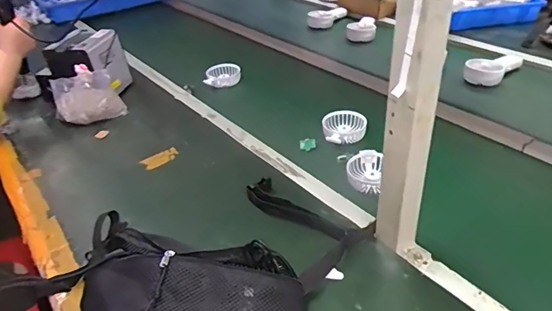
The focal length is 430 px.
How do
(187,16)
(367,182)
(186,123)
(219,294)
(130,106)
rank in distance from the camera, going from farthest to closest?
(187,16) > (130,106) > (186,123) > (367,182) > (219,294)

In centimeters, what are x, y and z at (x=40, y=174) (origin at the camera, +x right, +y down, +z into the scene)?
(-44.7, 3.6, 82.1)

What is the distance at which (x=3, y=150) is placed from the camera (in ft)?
3.041

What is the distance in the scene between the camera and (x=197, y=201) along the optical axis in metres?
0.749

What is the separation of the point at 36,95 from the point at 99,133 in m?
0.303

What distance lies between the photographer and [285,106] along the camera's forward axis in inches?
49.38

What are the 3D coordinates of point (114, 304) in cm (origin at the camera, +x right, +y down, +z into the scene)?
(-19.0, 17.5, 51.0)

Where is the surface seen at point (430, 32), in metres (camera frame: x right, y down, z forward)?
(0.156, -0.124, 0.440)

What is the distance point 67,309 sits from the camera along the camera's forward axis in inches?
22.78

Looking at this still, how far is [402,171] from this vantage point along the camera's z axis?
539 mm

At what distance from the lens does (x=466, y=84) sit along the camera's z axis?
3.443ft

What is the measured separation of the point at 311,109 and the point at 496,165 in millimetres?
539

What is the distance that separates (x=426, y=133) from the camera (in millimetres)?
509

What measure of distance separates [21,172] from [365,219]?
65.8 cm

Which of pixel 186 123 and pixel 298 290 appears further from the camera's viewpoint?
pixel 186 123

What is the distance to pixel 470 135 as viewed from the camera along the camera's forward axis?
863 millimetres

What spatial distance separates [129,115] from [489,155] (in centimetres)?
77.3

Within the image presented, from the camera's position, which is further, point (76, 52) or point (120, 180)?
point (76, 52)

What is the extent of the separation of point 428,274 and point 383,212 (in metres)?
0.098

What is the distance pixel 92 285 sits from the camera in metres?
0.547

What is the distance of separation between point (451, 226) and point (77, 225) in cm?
73.7

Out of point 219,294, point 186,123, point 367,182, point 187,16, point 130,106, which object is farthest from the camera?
point 187,16

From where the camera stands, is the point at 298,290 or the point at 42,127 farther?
the point at 42,127
